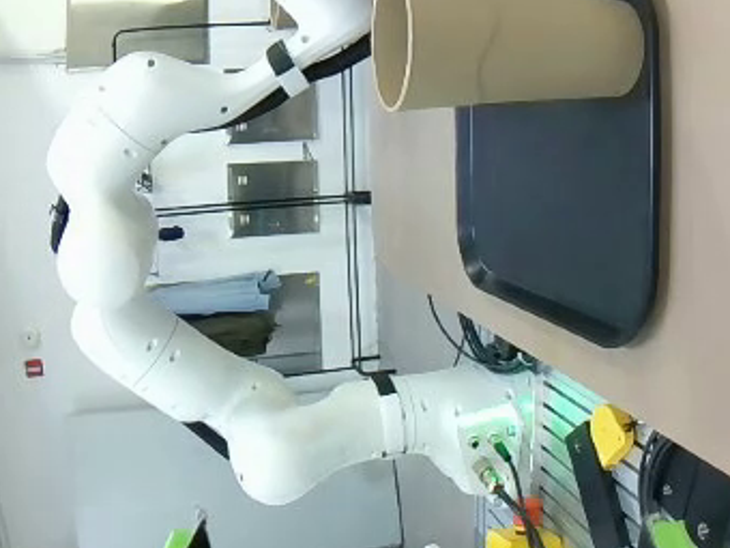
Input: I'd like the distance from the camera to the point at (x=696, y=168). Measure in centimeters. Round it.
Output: 42
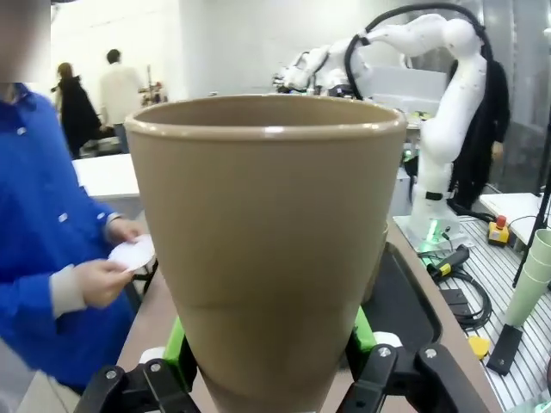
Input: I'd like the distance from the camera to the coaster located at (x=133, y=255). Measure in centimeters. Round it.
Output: 54
